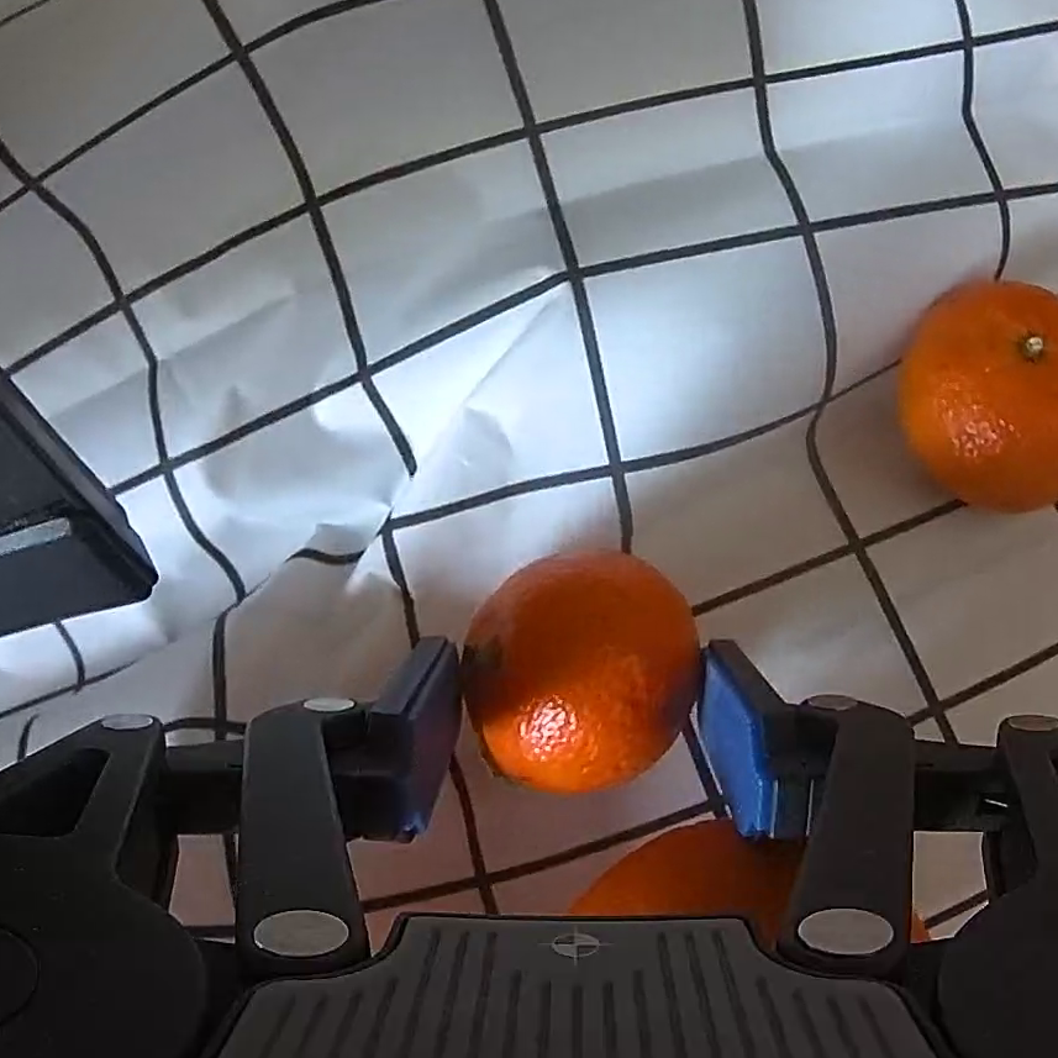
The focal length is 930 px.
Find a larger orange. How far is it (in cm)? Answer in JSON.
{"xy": [579, 683], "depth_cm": 12.8}
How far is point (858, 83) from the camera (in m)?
0.176
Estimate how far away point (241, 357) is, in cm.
18.3
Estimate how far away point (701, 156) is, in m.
0.184
